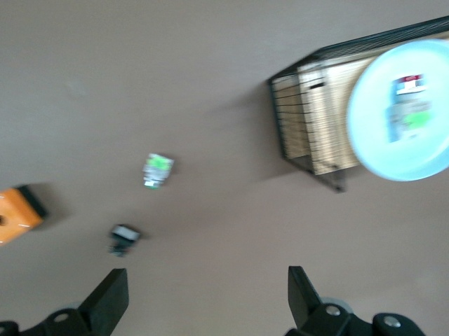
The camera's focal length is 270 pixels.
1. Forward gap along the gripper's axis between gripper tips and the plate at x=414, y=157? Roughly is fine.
229 mm
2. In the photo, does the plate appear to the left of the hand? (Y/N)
N
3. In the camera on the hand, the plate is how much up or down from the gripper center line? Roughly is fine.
Up 61 mm
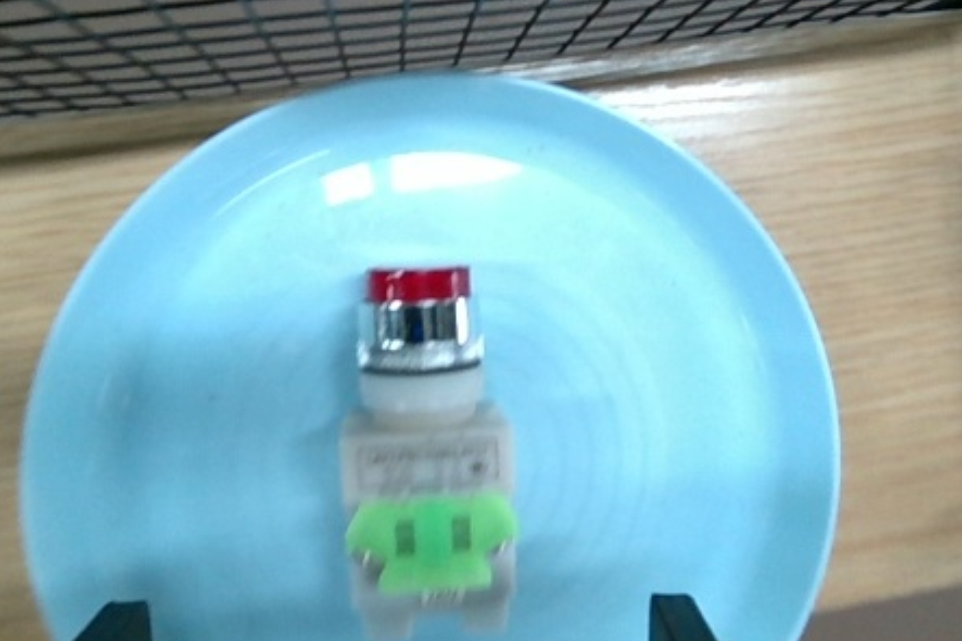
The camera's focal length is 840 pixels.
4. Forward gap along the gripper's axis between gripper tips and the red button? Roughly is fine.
31 mm
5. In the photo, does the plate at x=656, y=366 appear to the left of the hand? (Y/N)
N
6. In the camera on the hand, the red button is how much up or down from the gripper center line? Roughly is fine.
Up 63 mm
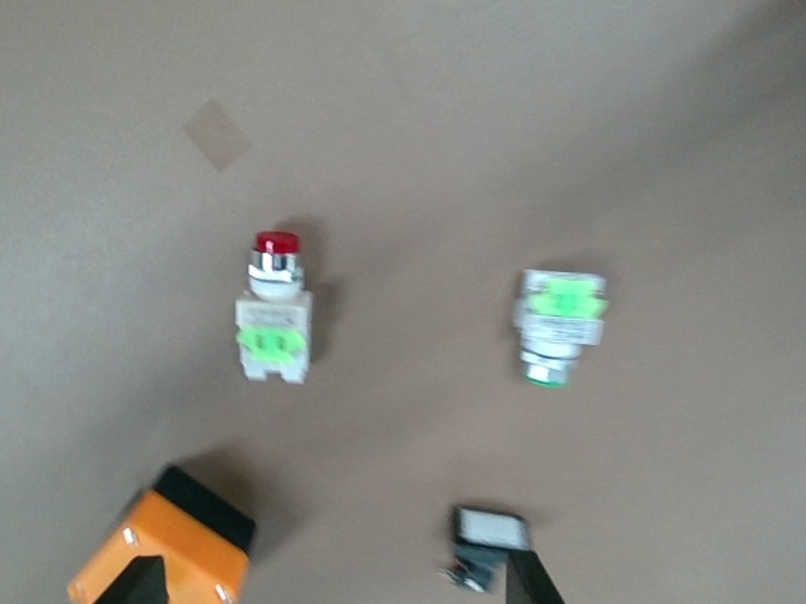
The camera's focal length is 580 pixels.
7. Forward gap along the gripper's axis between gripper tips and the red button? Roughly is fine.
147 mm
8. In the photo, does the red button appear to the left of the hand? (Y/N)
Y
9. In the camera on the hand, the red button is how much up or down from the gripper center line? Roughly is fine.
Up 106 mm
